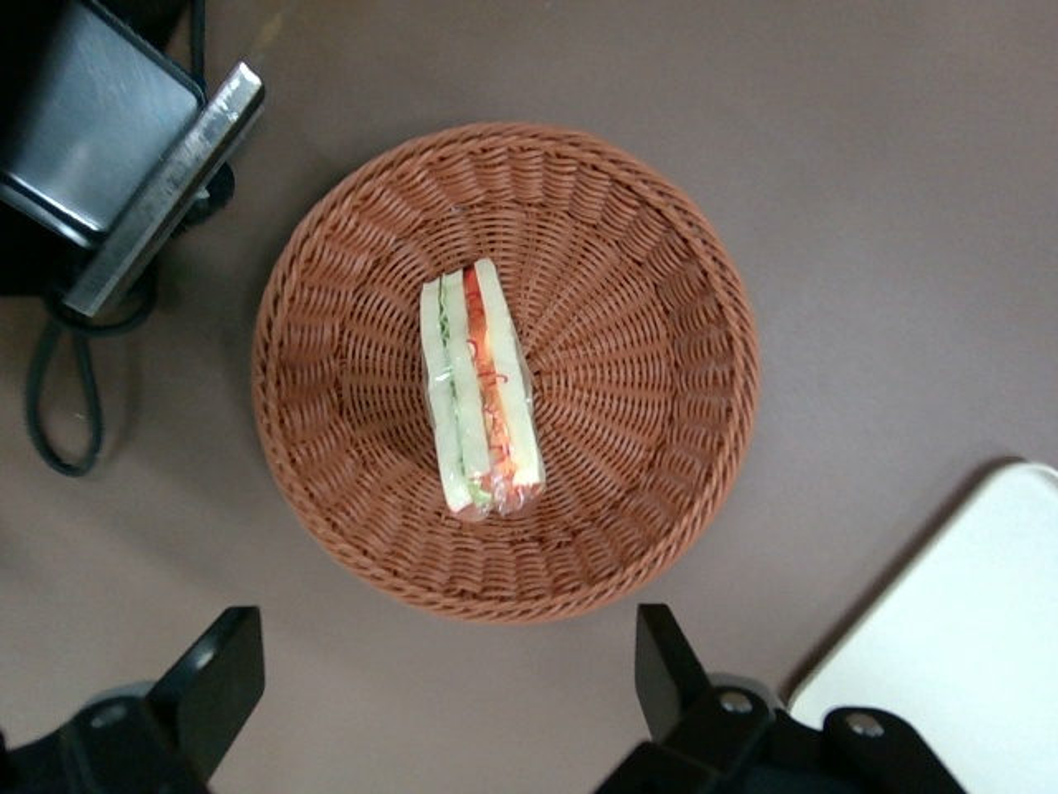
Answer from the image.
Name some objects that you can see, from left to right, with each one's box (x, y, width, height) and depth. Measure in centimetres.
- brown wicker basket: [253, 124, 504, 498]; 40.9 cm
- wrapped sandwich: [420, 258, 124, 263]; 33.5 cm
- white tray: [790, 463, 268, 331]; 46.8 cm

